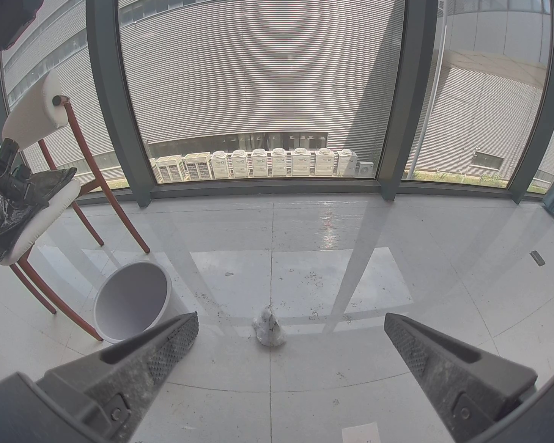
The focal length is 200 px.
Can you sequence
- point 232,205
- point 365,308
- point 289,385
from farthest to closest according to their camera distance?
1. point 232,205
2. point 365,308
3. point 289,385

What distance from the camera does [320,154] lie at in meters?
1.086

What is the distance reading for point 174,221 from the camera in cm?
98.6

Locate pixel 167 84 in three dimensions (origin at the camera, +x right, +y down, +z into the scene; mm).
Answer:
(-584, -711, 838)

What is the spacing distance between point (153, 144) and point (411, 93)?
142.0 cm

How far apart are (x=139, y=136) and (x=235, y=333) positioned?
1.159 m

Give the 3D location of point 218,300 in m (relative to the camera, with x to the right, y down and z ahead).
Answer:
(-0.206, 0.271, 0.647)

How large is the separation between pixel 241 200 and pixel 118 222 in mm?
764

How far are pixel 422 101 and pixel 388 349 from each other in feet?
3.448

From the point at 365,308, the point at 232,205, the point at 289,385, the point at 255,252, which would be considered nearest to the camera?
the point at 289,385

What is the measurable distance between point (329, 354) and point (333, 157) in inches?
38.89

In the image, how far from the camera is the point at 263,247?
0.828 meters

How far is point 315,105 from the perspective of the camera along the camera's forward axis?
91.9 cm

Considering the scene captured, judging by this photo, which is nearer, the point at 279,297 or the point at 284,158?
the point at 279,297

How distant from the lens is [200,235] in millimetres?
894

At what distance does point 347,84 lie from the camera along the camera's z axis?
0.839 m

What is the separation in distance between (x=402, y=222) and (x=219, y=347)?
0.987 m

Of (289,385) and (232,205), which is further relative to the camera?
(232,205)

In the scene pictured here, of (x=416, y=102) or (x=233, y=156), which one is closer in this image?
(x=416, y=102)

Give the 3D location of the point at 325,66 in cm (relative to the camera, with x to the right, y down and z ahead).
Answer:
(22.3, -75.9, 79.0)

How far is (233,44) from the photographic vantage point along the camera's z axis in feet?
2.407

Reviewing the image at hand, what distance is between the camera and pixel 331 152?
1.077 meters

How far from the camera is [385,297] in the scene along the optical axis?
0.613 m
